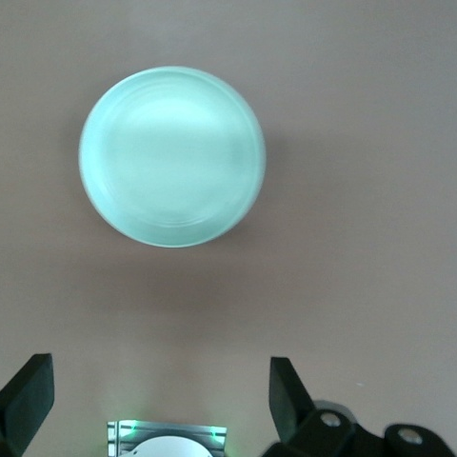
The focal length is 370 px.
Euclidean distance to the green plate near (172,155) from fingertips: 29 centimetres
